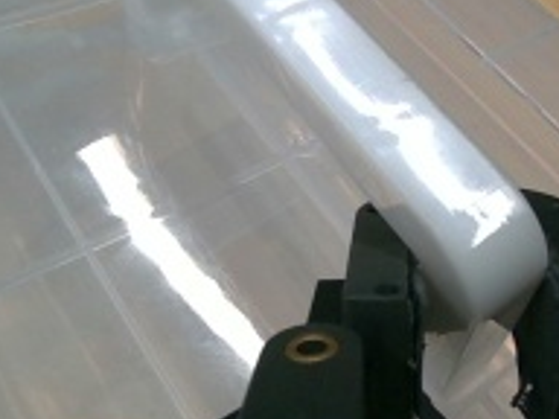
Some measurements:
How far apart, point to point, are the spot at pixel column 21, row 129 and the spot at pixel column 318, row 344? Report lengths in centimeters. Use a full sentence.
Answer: distance from the spot at pixel column 21, row 129 to the spot at pixel column 318, row 344 is roughly 32.5 cm
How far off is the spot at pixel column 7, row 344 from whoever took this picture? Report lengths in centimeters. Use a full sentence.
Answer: Seen from the camera, the spot at pixel column 7, row 344 lies at a depth of 31.4 cm.
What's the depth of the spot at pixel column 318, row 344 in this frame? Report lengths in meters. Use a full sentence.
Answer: The range from the camera to the spot at pixel column 318, row 344 is 0.072 m.
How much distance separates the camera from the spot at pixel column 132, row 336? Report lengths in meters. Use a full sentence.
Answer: The camera sees the spot at pixel column 132, row 336 at a depth of 0.307 m.
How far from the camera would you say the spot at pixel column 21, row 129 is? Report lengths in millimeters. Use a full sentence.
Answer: The spot at pixel column 21, row 129 sits 362 mm from the camera.
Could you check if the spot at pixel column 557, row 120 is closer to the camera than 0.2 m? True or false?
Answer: false
